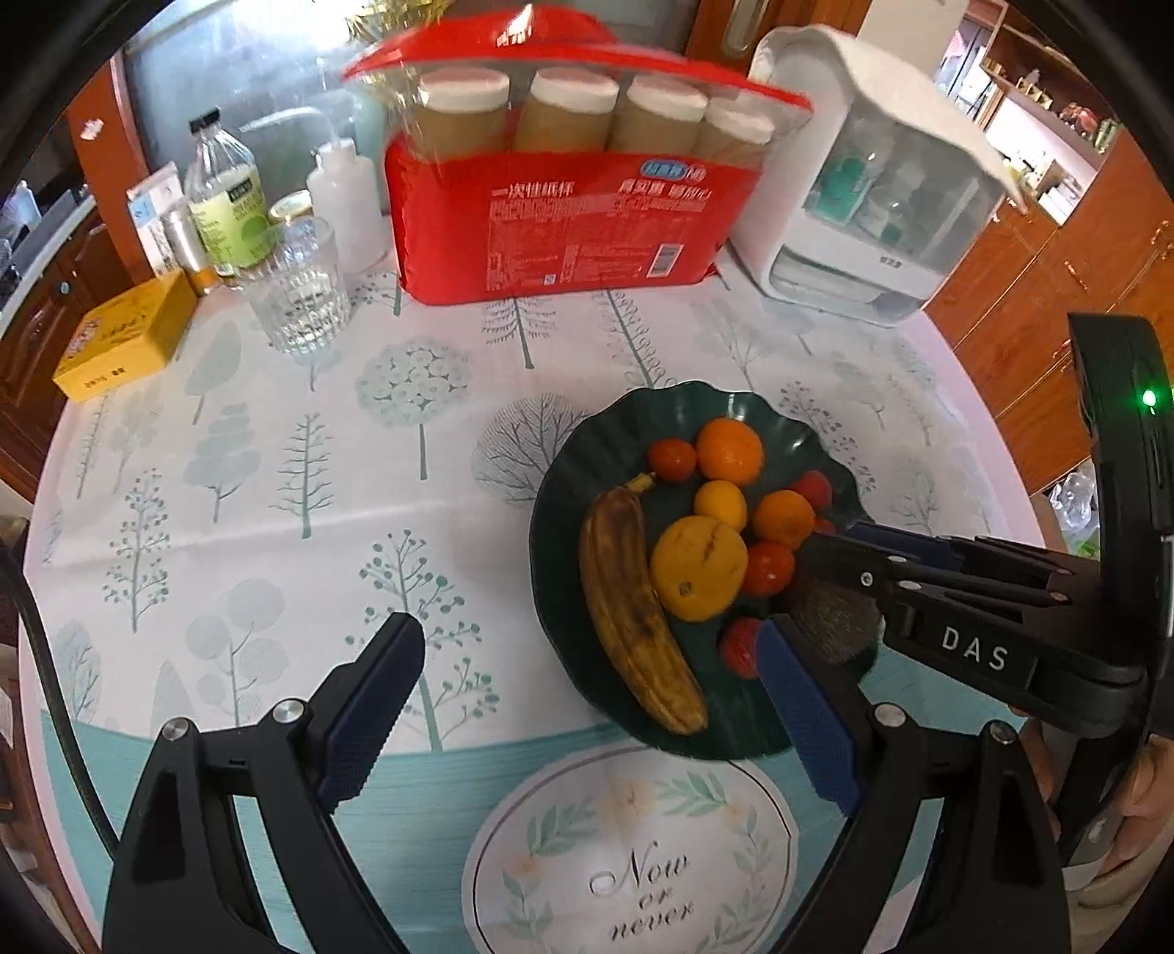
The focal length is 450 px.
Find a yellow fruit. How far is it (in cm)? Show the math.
Location: (698, 558)
Endpoints: (671, 613), (722, 523)
Apparent span = sqrt((722 - 671)^2 + (613 - 523)^2) = 103 px
True span: about 5.3 cm
Distance from the camera = focal length * true span / apparent span = 450 * 5.3 / 103 = 23.2 cm
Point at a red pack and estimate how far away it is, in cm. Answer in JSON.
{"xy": [556, 157], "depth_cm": 22.0}
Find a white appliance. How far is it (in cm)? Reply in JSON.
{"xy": [866, 207], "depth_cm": 30.5}
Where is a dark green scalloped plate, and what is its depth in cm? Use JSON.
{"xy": [605, 448], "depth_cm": 27.5}
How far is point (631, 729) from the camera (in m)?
0.201
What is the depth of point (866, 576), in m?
0.131
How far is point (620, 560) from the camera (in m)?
0.224
